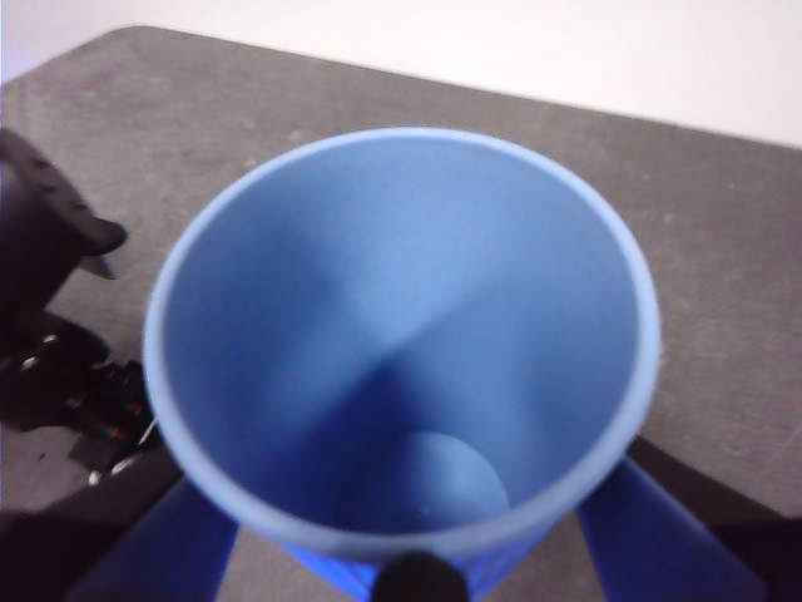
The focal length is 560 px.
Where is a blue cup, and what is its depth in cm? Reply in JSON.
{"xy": [401, 365], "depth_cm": 14.8}
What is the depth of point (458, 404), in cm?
15.4
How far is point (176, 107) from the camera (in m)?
0.74
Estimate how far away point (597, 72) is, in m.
0.67
